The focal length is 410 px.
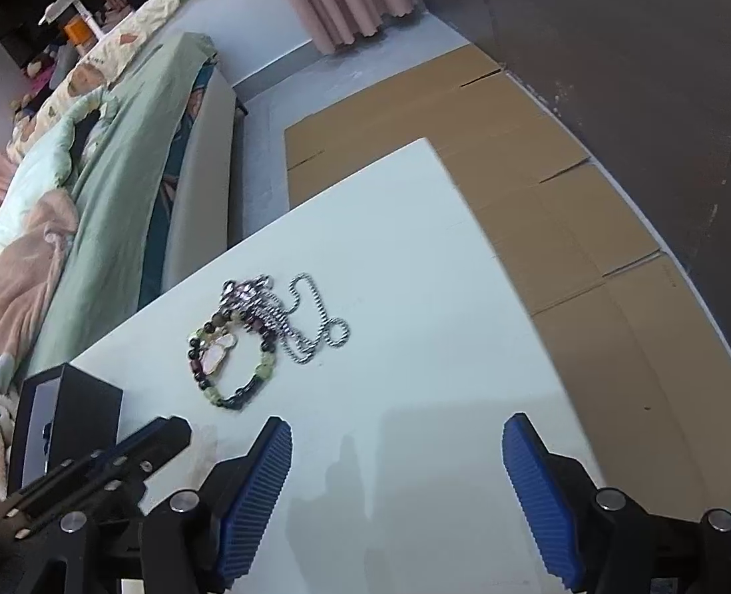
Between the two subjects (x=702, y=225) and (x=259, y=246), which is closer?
(x=259, y=246)

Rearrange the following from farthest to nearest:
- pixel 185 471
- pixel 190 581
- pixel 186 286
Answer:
pixel 186 286 > pixel 185 471 > pixel 190 581

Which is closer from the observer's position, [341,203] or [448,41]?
[341,203]

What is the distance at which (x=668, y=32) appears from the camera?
1.032ft

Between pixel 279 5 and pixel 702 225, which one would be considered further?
pixel 279 5

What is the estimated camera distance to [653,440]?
457mm

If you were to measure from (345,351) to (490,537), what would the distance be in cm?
11.7

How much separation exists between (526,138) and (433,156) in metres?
0.71

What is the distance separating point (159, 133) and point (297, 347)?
0.83 meters

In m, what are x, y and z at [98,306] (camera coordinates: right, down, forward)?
(-0.370, 0.009, 0.480)

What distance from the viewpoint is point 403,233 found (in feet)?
0.76

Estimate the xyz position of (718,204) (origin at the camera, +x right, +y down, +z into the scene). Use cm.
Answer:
(46.5, -13.2, 38.4)

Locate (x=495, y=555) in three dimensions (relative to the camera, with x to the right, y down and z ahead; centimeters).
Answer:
(5.0, 10.2, 13.2)

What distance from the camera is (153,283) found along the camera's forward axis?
0.63 m

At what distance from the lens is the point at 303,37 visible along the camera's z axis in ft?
4.69

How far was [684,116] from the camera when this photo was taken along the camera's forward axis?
377 mm

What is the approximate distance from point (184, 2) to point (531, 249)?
1542 mm

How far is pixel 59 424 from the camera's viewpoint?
0.22 meters

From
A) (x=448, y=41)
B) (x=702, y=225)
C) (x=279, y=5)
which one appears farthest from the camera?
(x=279, y=5)

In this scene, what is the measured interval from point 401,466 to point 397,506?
0.060 feet

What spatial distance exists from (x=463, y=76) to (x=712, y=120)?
2.753ft

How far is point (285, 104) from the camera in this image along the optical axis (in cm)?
141.1

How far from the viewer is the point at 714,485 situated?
1.231ft
